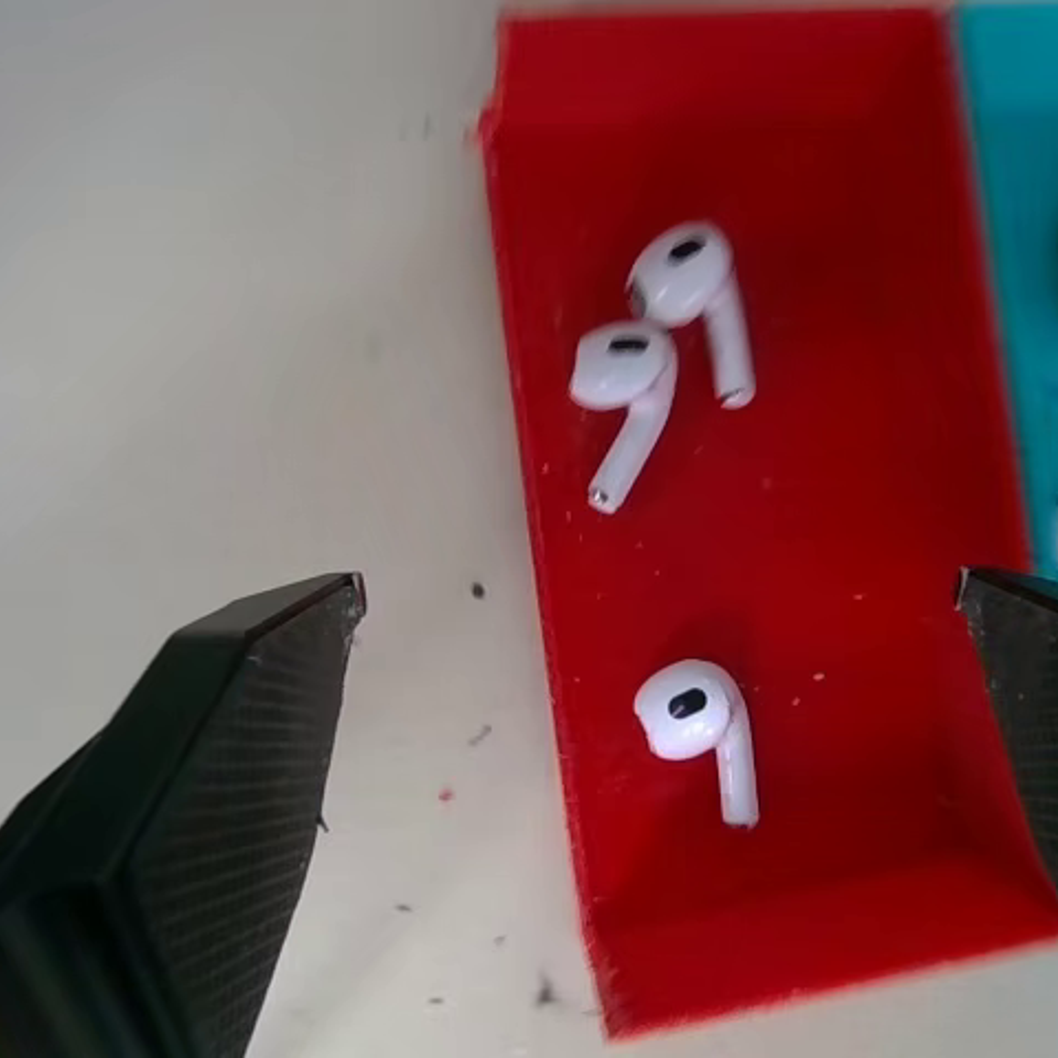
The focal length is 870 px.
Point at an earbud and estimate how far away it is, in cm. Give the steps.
Pixel: (688, 706)
Endpoints: (673, 667), (740, 825)
Size in pixels = sqrt((740 - 673)**2 + (825 - 667)**2) = 172 px
Real size ~ 3.2 cm
Distance from the camera = focal length * real size / size in pixels = 870 * 3.2 / 172 = 16.2 cm
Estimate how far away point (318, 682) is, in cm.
9.0
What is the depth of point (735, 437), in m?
0.17
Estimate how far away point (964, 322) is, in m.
0.15
